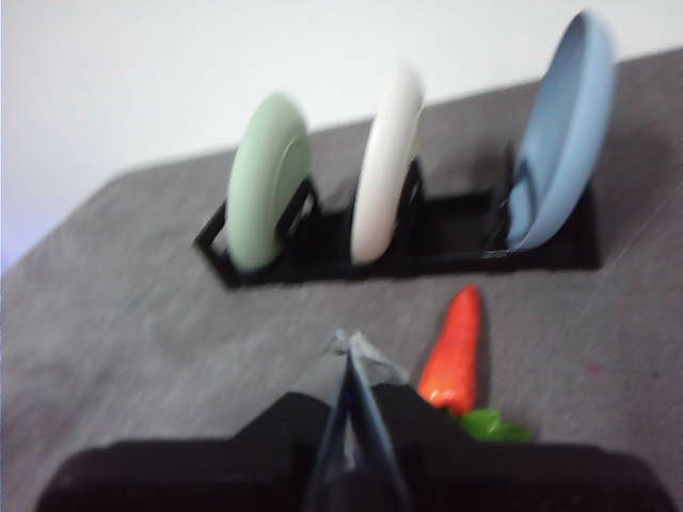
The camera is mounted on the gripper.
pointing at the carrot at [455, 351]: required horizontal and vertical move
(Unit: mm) Right 79 millimeters, then down 126 millimeters
